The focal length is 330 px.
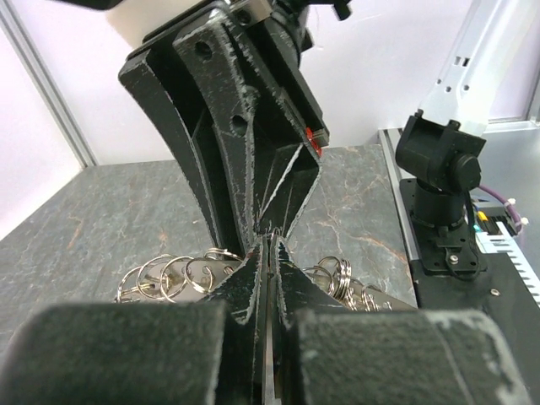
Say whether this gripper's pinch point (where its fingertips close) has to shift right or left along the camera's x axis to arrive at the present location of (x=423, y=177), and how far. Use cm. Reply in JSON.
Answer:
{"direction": "right", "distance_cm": 17.5}

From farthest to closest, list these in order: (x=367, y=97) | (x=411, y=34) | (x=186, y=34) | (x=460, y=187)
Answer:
(x=367, y=97) > (x=411, y=34) > (x=460, y=187) > (x=186, y=34)

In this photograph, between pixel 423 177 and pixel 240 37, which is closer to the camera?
pixel 240 37

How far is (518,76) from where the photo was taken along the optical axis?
0.62 metres

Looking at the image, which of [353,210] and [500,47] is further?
[353,210]

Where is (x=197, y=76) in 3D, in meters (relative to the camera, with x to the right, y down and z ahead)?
(-0.033, -0.053, 0.138)

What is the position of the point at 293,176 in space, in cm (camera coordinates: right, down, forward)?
(1.0, -1.5, 18.9)

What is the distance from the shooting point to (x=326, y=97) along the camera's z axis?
68.5cm

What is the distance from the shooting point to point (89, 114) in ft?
2.56

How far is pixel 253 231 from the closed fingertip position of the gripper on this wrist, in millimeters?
12

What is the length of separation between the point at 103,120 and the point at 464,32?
0.75 meters

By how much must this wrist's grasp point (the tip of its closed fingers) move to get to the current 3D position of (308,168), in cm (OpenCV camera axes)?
(2.1, -3.9, 4.0)

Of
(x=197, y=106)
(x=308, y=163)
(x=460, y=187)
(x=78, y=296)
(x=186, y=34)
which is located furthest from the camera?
(x=78, y=296)

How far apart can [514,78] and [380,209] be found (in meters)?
0.40

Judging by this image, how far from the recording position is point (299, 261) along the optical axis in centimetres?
44.5

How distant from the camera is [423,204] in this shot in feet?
1.41

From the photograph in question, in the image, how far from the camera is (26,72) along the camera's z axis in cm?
71.0

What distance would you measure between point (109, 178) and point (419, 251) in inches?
25.78

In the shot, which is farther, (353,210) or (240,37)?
(353,210)

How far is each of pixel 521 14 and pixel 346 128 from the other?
1.356ft

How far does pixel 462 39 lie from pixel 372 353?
40.3 cm

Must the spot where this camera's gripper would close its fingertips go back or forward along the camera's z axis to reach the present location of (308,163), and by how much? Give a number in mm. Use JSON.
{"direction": "forward", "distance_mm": 37}

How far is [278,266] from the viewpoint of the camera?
0.11 meters

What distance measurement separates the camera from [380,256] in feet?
1.41

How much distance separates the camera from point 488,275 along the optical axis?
0.37m

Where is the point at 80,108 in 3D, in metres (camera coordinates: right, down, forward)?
(-0.459, -0.224, 0.774)

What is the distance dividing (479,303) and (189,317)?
0.40 metres
